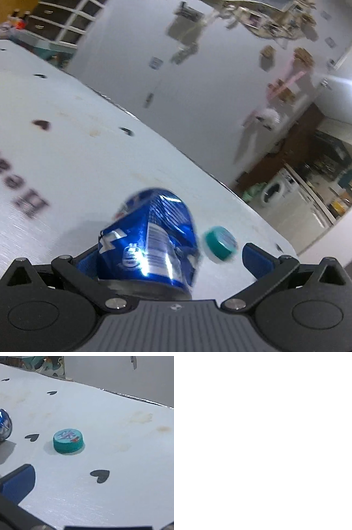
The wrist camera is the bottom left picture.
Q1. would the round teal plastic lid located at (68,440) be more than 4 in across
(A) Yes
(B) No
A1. B

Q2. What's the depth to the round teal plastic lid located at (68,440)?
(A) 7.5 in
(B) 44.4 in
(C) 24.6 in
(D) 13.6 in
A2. D

